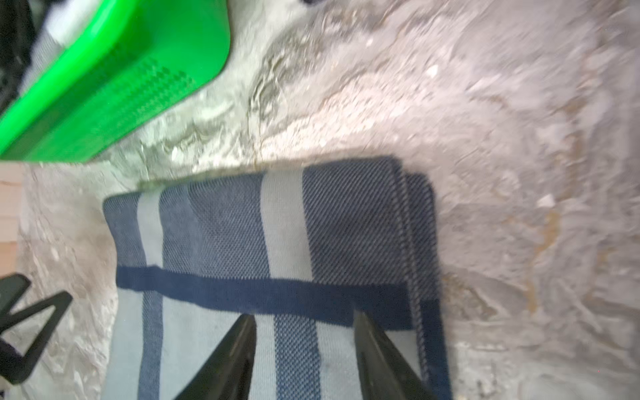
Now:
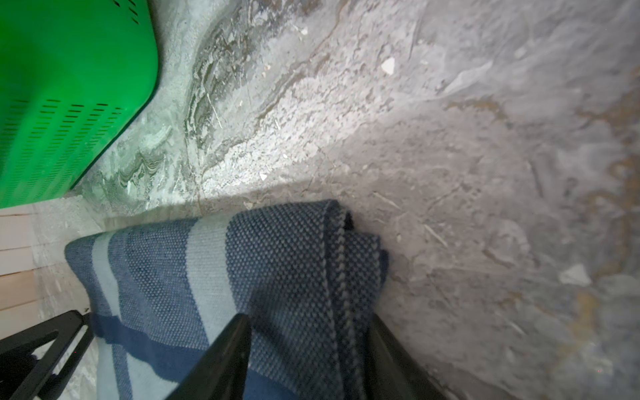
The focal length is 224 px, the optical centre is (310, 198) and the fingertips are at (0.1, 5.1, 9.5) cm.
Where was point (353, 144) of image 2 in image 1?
[402, 121]
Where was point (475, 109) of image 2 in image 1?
[489, 101]
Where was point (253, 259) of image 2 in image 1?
[331, 192]
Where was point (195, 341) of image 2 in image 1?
[252, 271]
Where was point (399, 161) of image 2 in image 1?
[436, 133]
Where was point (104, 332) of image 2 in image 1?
[132, 283]
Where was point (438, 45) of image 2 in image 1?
[468, 60]
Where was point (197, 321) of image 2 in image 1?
[260, 251]
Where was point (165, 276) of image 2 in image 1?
[232, 215]
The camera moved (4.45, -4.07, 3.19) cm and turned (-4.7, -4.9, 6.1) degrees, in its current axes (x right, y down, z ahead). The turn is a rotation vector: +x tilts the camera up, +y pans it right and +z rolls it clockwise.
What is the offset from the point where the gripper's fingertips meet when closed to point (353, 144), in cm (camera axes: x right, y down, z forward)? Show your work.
In image 1: (402, 121)
Lens distortion: small
Corrected for the turn = (402, 121) rotated by (4.7, 4.9, -6.1) degrees = (418, 85)
Shift in x = 418 − 353 = 65 px
Pixels from centre = 418 − 310 = 108 px
Depth = (focal length × move right − pixels from centre × move ahead) ÷ shift = (224 × 4.45 − 108 × 3.19) ÷ 65 = (996.8 − 344.52) ÷ 65 = 652.28 ÷ 65 = 10.0 cm
Right of the camera ≈ 1.9 cm
Down from the camera ≈ -2.2 cm
Offset = (right, down, depth) − fingertips = (1.9, -2.2, 10.0) − (0.1, 5.1, 9.5) = (1.8, -7.3, 0.5) cm
Between the fingers? no
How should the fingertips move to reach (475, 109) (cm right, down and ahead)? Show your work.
In image 1: (489, 101)
Lens distortion: small, but non-square pixels can throw off triangulation
Depth ≈ 7.6 cm
Right of the camera ≈ 5.6 cm
Down from the camera ≈ -2.8 cm
Offset = (right, down, depth) − fingertips = (5.6, -2.8, 7.6) − (0.1, 5.1, 9.5) = (5.5, -7.9, -1.9) cm
Between the fingers? no
